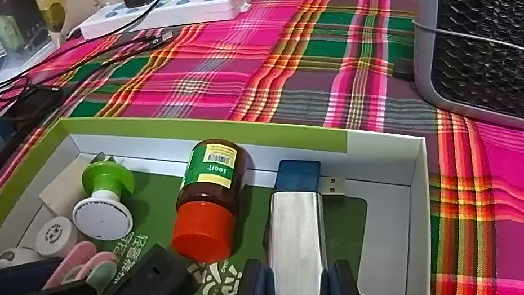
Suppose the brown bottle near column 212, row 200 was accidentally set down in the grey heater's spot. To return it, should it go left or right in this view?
left
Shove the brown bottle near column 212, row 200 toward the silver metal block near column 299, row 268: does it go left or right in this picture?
right
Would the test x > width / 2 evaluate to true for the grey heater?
yes
